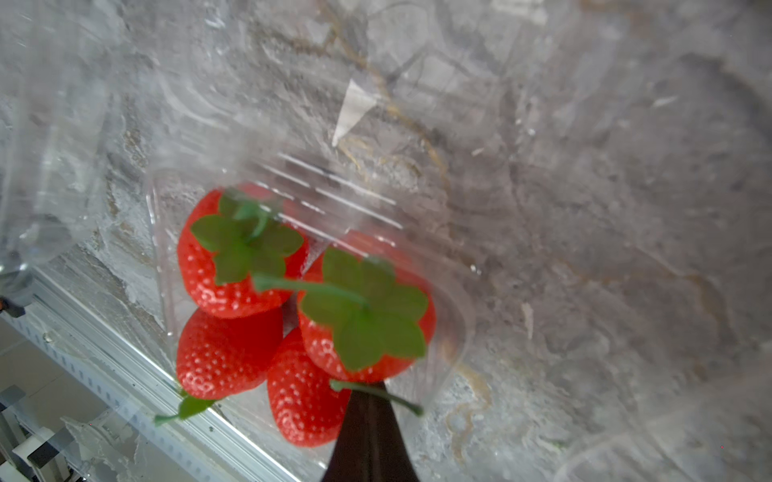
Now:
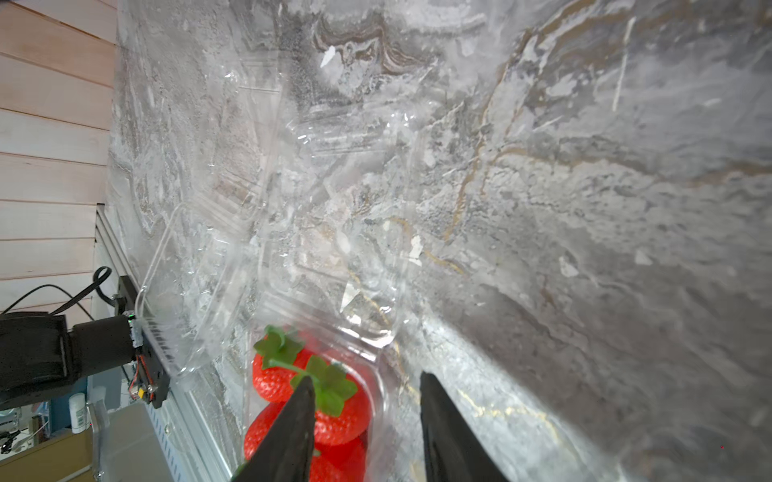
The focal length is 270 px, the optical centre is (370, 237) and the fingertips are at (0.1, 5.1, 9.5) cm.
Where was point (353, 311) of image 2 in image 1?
[363, 143]
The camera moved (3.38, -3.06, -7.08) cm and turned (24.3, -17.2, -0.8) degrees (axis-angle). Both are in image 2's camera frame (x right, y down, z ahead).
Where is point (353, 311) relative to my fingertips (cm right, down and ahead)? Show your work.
In image 1: (363, 143)
Lens distortion: small
With the camera's turn undone = (363, 143) rotated by (-24.3, 17.2, 0.8) degrees = (446, 261)
Disparity in x = 446 − 353 = 93 px
Pixels from centre = 446 − 370 = 76 px
Depth = (focal length × move right − pixels from centre × move ahead) / disparity = (270 × 3.38 − 76 × (-7.08)) / 93 = (912.6 − (-538.08)) / 93 = 1450.68 / 93 = 15.6 cm
Right of the camera ≈ -1.0 cm
Down from the camera ≈ 4.0 cm
From the fingertips = (right, down, depth) − fingertips = (-1.0, 4.0, 15.6) − (0.1, 5.1, 9.5) = (-1.1, -1.1, 6.1) cm
Between the fingers? no
